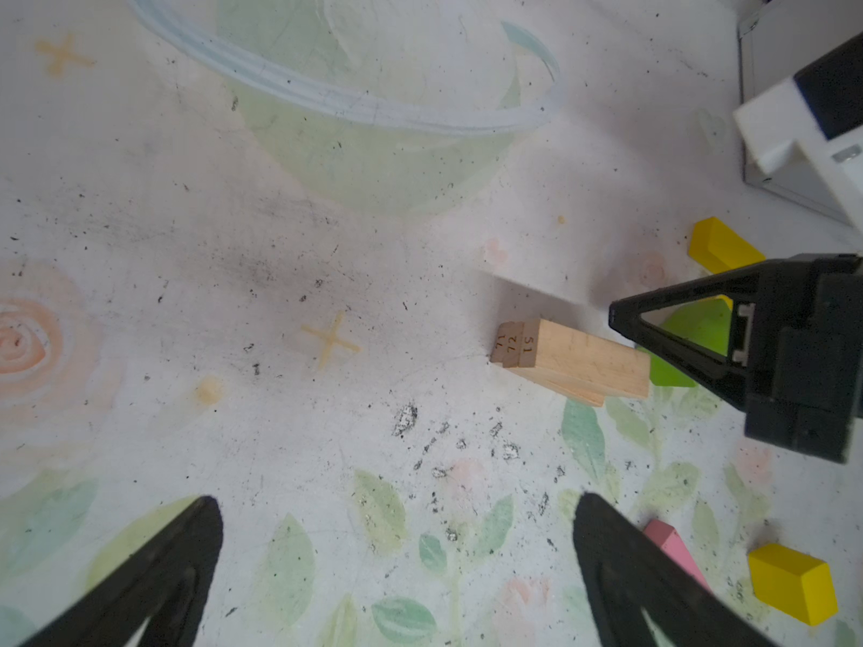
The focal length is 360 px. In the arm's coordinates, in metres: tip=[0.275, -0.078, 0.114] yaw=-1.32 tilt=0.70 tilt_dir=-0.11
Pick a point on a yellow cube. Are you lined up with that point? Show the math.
Yellow cube: pixel (792, 583)
Where the gripper would land if it went straight down: (339, 452)
Error right in the picture: about 0.298 m
Error up in the picture: about -0.091 m
Picture right, in the arm's axes = (cos(yaw), sin(yaw)) = (cos(-1.32), sin(-1.32)) = (0.248, -0.969)
Picture up, in the arm's axes = (-sin(yaw), cos(yaw)) = (0.969, 0.248)
Move = error right * picture right + error up * picture up = 0.298 * (0.248, -0.969) + (-0.091) * (0.969, 0.248) = (-0.014, -0.311) m
Target = tip + move = (0.275, -0.078) + (-0.014, -0.311) = (0.261, -0.389) m
Distance to move = sqrt((-0.014)^2 + (-0.311)^2) = 0.311 m
Lined up (within 0.02 m)? 0.311 >= 0.02, so no
